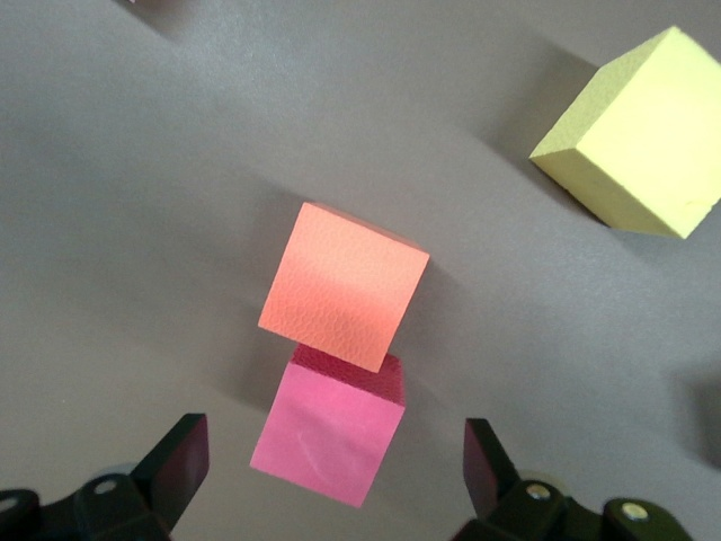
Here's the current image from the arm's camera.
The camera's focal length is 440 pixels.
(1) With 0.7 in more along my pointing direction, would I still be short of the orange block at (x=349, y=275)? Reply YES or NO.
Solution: YES.
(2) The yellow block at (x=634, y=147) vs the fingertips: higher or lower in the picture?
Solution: Higher.
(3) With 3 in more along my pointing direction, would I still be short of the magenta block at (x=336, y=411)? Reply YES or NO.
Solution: NO.
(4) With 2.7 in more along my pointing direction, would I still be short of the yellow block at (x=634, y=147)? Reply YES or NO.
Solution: NO.
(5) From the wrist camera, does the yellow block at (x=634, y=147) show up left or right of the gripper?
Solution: Right.
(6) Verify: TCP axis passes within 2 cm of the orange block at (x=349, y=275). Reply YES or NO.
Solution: NO.
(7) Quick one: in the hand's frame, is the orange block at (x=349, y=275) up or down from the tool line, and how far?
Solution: Up: 2.3 in.
